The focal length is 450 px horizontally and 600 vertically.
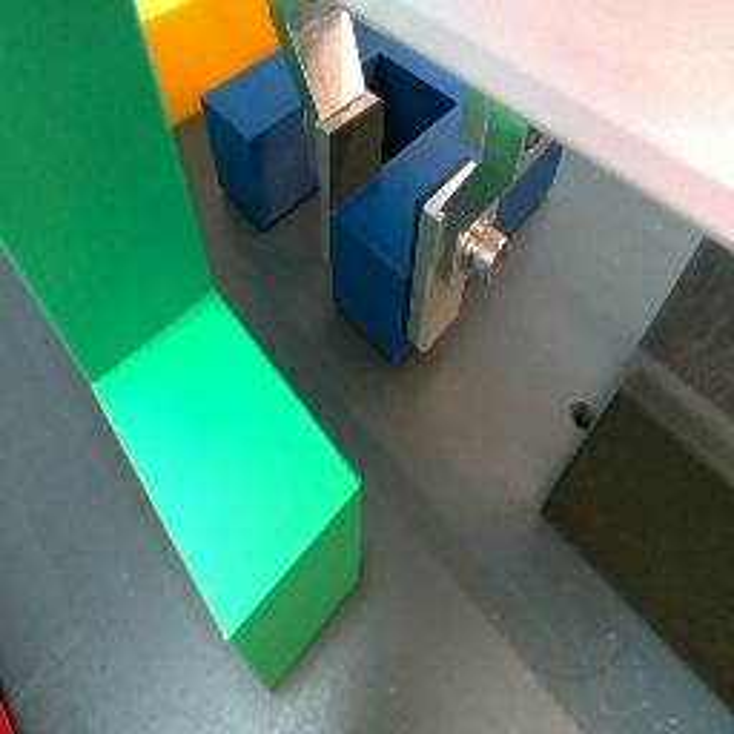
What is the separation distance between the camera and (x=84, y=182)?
7.3 centimetres

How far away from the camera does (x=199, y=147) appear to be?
0.666 ft

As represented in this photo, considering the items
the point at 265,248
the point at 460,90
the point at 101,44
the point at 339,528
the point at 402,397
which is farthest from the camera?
the point at 460,90

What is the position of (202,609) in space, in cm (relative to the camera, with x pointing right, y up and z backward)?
(-4.0, -4.6, -11.6)

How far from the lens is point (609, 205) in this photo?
0.190m

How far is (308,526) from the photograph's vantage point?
0.261 feet

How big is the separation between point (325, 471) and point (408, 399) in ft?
0.214

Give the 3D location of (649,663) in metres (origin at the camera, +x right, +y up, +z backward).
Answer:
(0.073, -0.055, -0.112)

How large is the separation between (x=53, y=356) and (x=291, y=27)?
0.112 metres

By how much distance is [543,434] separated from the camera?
0.140 m

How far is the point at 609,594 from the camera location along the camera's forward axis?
11.9 centimetres

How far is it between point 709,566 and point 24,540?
168 mm

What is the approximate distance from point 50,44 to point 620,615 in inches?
5.85

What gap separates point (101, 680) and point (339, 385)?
8.6 centimetres

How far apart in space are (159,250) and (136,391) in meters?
0.022

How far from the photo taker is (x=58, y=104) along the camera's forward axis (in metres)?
0.065

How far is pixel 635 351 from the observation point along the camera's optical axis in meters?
0.147

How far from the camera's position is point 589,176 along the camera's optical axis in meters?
0.198

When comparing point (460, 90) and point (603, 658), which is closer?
point (603, 658)

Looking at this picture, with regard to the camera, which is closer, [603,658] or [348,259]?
[603,658]

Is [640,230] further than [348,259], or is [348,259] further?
[640,230]

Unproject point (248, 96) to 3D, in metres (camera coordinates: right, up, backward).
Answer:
(-0.046, 0.085, -0.184)

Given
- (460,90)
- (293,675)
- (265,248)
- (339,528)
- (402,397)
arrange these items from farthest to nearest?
(460,90) > (265,248) > (402,397) > (293,675) > (339,528)
